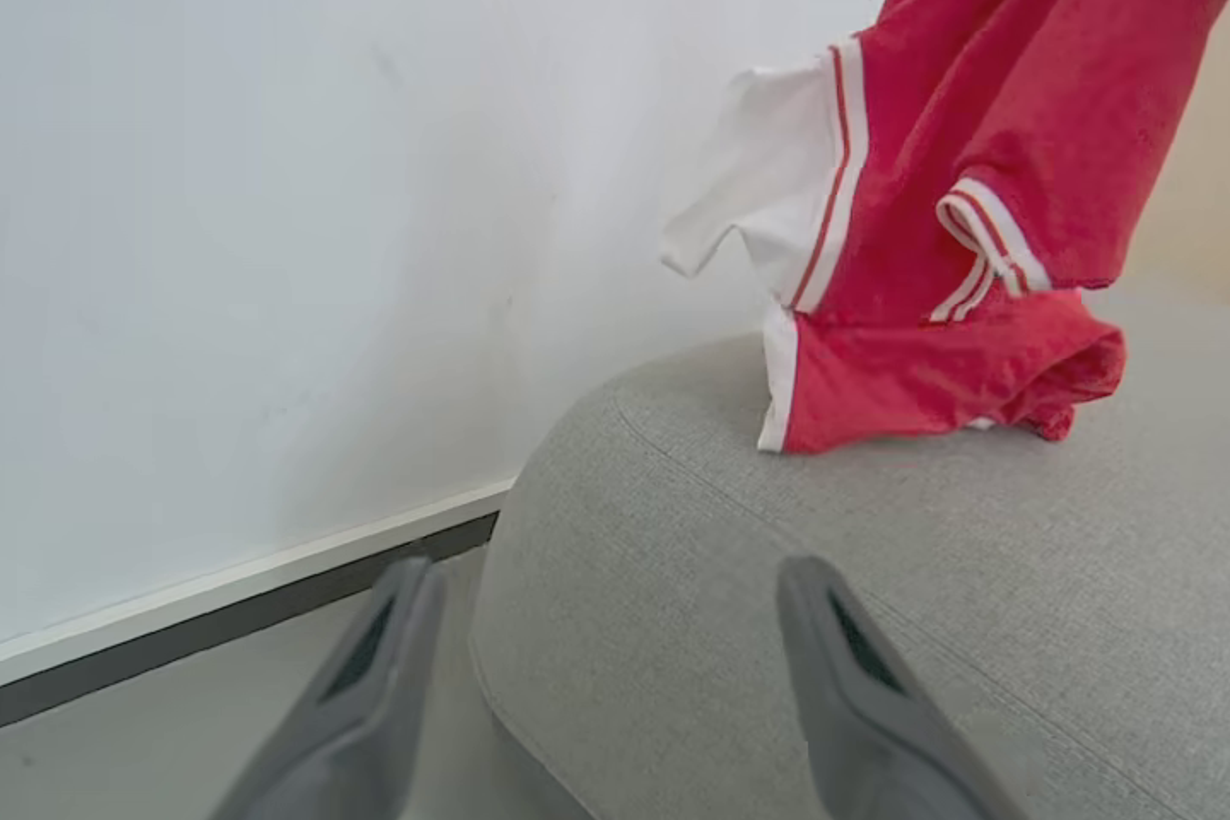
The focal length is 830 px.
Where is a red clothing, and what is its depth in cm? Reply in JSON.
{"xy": [967, 158], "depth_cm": 35.3}
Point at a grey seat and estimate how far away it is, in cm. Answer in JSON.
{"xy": [1121, 689], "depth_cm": 34.7}
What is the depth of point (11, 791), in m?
0.533
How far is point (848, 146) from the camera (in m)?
0.389
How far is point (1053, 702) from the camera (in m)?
0.348
